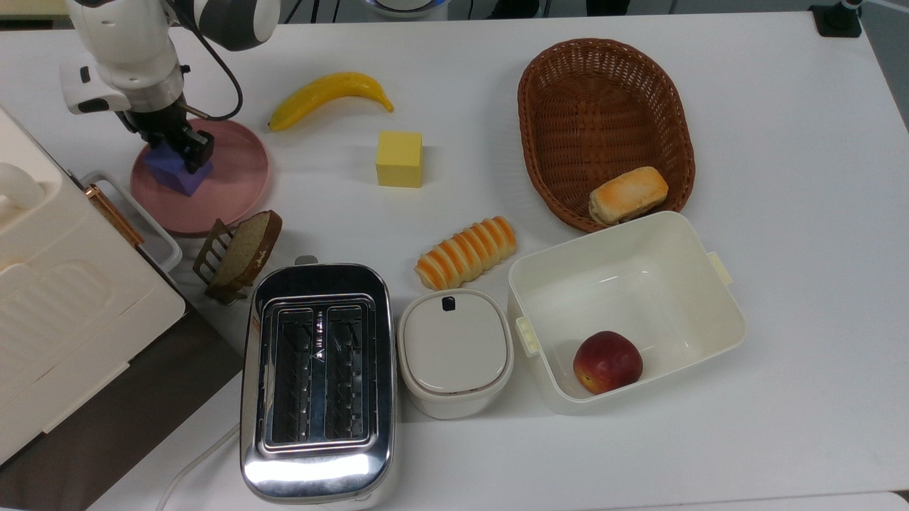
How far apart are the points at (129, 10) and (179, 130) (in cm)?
22.1
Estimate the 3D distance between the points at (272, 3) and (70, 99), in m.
0.251
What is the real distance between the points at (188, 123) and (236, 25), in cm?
19.9
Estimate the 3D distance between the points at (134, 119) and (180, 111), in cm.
5.3
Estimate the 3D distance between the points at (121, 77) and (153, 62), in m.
0.040
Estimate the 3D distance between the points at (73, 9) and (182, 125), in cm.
21.7
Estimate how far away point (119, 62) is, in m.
0.656
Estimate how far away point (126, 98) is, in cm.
71.5
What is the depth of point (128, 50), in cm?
64.4
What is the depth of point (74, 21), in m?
0.618
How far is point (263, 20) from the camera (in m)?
0.686
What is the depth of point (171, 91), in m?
0.735
